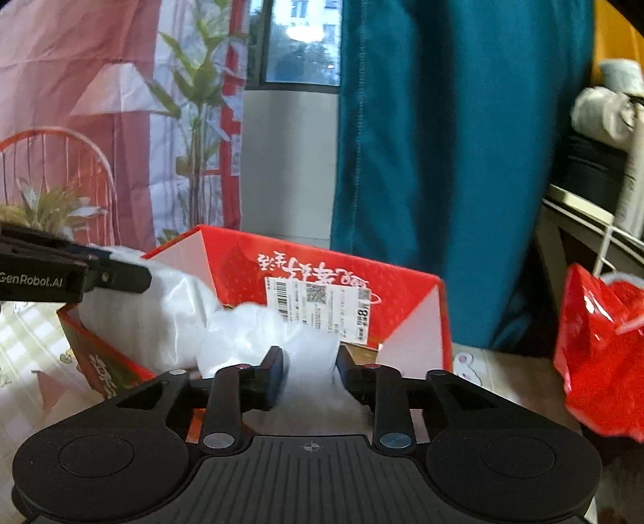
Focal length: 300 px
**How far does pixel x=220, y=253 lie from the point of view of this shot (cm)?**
37.3 centimeters

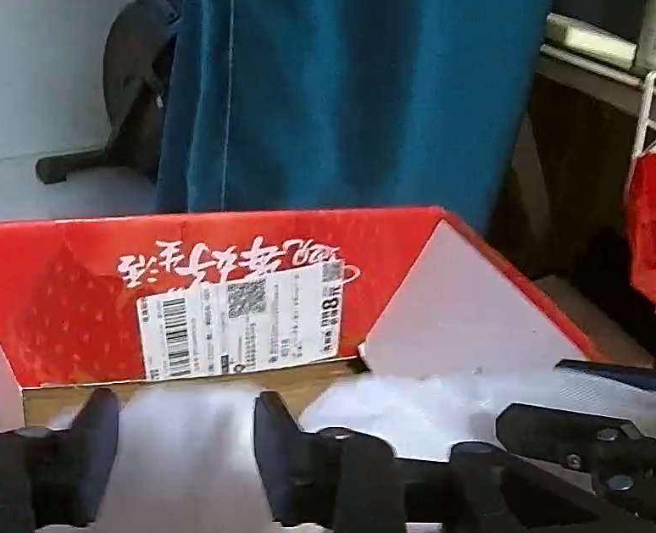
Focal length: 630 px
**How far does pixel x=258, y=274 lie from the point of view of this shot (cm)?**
37.0 centimeters

